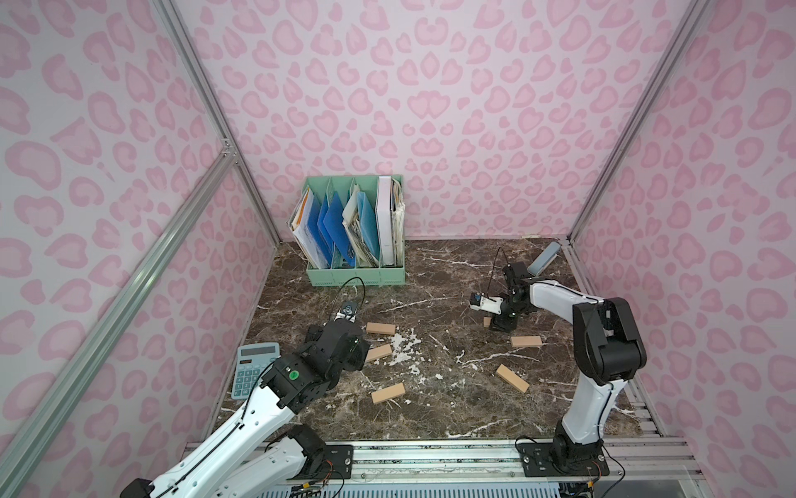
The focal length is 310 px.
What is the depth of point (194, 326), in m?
0.826
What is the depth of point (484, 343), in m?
0.949
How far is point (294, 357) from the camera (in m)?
0.524
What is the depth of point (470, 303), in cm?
91.7
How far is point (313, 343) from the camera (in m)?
0.660
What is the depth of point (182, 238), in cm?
72.1
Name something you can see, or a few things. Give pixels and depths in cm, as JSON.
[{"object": "wooden block", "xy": [384, 328], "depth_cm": 98.6}, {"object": "wooden block", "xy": [397, 390], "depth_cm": 85.8}, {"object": "teal calculator", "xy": [248, 356], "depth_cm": 90.3}, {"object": "white folder in organizer", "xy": [384, 217], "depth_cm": 96.1}, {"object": "blue folders in organizer", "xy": [329, 229], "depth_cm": 100.8}, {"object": "green file organizer", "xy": [345, 230], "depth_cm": 97.3}]
